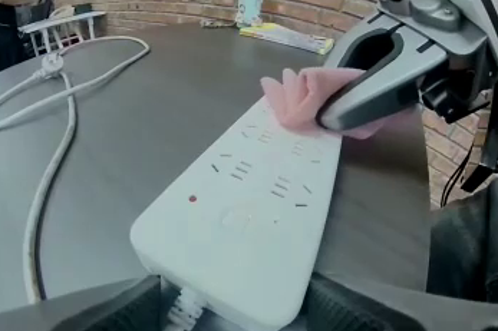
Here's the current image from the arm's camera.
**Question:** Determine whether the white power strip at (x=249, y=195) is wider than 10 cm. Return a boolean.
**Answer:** False

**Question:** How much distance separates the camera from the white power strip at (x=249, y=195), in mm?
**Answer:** 116 mm

